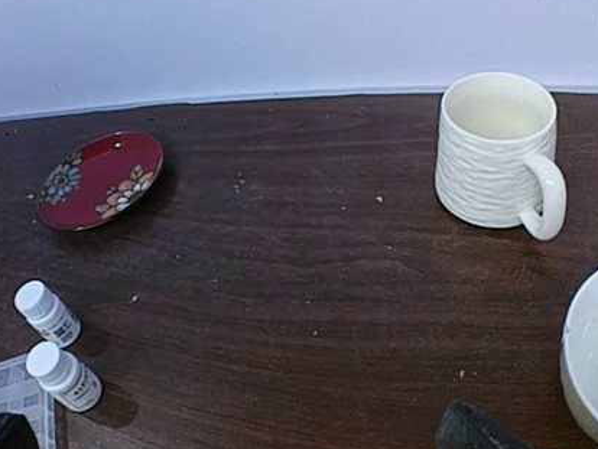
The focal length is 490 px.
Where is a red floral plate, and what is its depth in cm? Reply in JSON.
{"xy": [111, 172], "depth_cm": 54.5}
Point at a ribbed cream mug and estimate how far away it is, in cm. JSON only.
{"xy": [497, 173], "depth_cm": 31.2}
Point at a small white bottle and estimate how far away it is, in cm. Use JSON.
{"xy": [59, 374], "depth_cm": 30.5}
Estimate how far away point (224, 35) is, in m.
0.575
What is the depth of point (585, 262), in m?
0.294
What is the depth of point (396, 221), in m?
0.384
